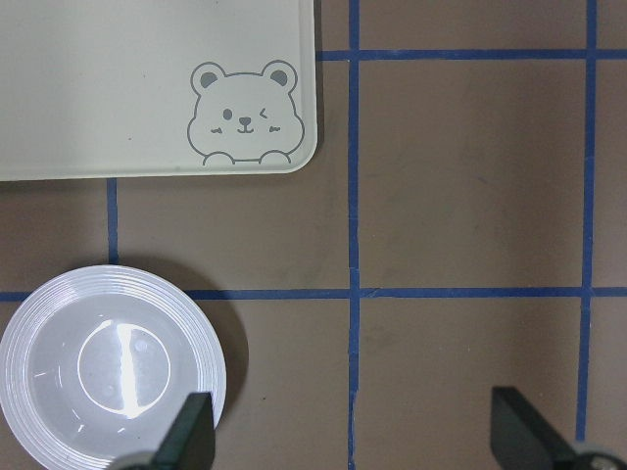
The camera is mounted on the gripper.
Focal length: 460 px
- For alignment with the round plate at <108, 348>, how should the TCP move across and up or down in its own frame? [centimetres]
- Left by 22.4 cm and down by 9.1 cm.
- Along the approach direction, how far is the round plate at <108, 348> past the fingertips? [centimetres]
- 29.4 cm.
